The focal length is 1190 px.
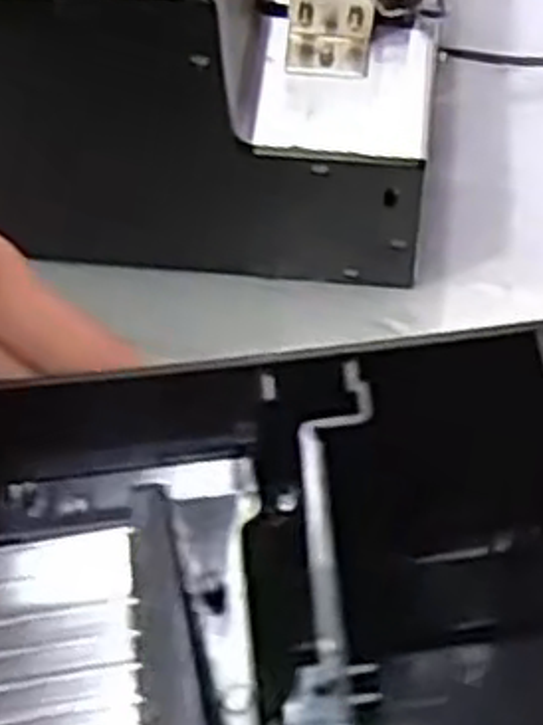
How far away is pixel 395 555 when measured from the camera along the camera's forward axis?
1.130 feet

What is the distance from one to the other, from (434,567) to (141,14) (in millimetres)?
173

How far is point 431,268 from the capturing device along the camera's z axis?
40.1 cm

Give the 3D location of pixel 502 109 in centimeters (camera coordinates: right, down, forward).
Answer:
(8.5, -9.3, 42.7)

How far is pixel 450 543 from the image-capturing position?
34.5 cm

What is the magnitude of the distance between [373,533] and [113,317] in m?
0.118

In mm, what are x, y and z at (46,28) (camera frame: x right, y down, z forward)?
(-58, -86, 298)

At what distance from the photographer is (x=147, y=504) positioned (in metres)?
0.242

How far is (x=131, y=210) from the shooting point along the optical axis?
14.66 inches

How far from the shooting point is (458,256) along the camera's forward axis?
40.3 centimetres

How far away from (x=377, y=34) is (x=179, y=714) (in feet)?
0.691

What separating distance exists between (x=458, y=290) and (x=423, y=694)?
5.11 inches

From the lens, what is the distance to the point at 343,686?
218 mm

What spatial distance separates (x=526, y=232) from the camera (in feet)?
1.327

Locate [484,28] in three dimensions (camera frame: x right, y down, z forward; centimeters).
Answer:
(8.1, -12.7, 43.9)

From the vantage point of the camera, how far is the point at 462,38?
1.442 ft

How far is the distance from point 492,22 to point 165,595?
28.9 centimetres
